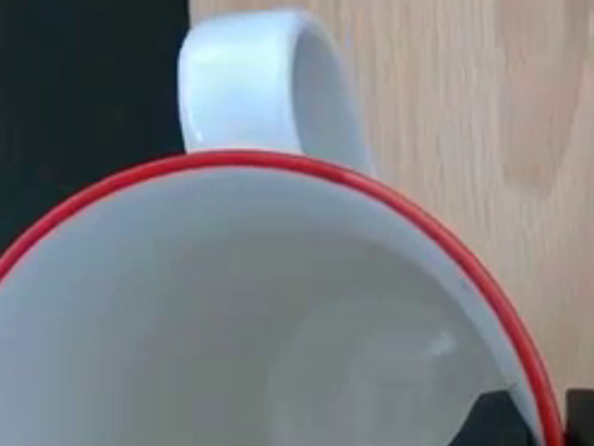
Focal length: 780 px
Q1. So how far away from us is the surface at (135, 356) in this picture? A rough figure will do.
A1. 0.14 metres.

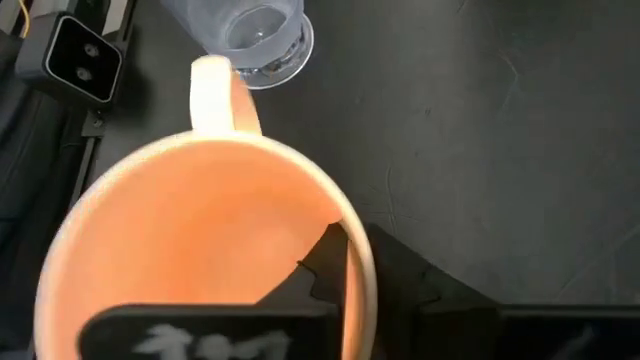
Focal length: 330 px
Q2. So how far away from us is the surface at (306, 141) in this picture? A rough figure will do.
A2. 0.19 metres.

